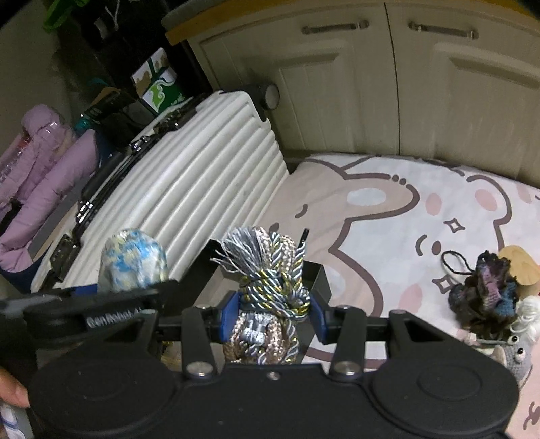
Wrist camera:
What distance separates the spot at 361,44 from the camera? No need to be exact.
Depth: 28 cm.
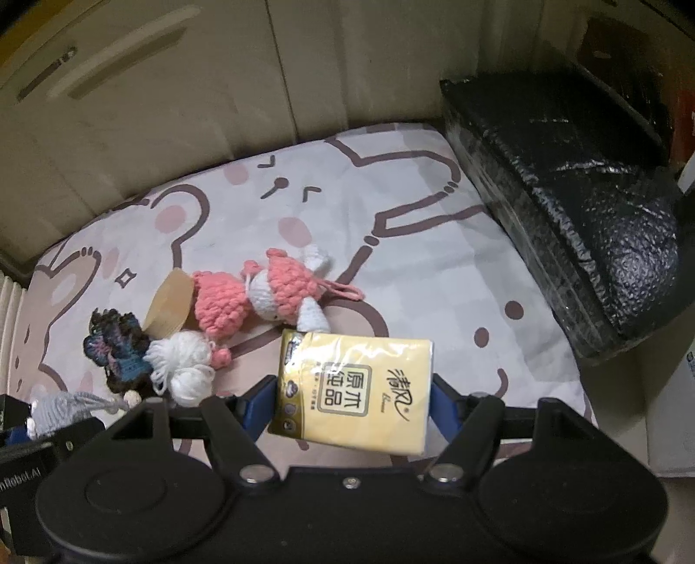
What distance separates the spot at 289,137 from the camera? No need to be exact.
Depth: 39 cm.
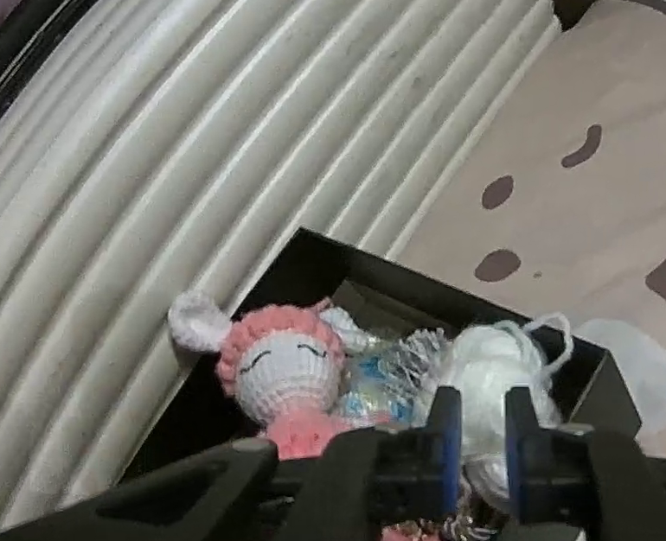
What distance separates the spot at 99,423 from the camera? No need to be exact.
Depth: 28 cm.
